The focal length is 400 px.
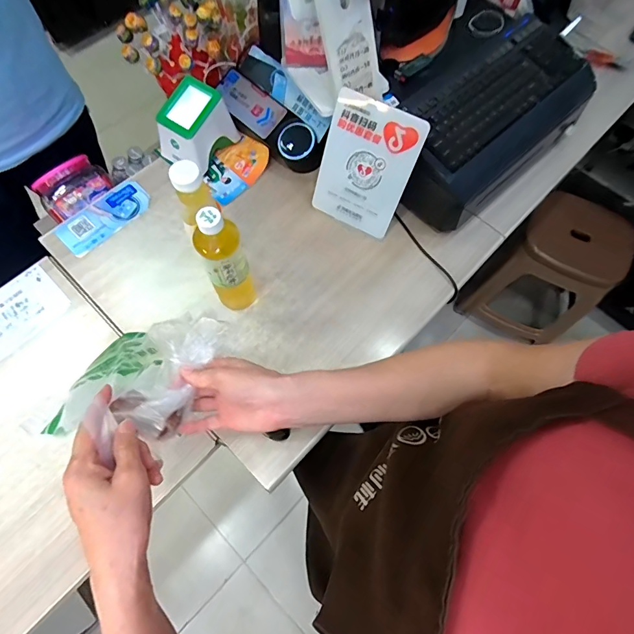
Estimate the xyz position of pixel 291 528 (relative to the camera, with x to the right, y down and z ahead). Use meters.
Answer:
(-0.084, 0.688, 1.290)

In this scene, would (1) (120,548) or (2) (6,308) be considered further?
(2) (6,308)

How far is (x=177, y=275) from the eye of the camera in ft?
2.211

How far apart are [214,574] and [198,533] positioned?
5.20 inches

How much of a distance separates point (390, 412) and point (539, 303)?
137.5 cm

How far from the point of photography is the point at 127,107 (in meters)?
2.178

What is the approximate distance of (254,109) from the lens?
0.739 m

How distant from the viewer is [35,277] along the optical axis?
2.211 feet

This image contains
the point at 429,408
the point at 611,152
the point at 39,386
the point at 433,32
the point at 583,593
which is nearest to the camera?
the point at 583,593

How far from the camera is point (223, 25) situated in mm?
760

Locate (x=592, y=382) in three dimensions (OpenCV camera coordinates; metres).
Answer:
(0.189, 0.045, 0.271)

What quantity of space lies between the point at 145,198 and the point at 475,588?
768mm

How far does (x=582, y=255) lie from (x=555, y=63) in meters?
0.642

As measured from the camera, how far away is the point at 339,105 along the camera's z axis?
2.002ft

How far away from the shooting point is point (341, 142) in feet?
2.090

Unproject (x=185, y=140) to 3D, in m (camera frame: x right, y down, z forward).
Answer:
(-0.232, -0.313, 0.701)

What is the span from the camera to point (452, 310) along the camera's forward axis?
157.5 cm

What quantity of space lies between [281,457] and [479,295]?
3.520 ft

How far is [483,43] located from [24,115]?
2.809ft

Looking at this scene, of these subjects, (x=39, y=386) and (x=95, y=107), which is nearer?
(x=39, y=386)

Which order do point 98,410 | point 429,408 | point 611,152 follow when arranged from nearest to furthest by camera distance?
point 98,410 < point 429,408 < point 611,152

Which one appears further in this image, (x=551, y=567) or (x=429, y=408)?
(x=429, y=408)

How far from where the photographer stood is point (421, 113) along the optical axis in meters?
0.632
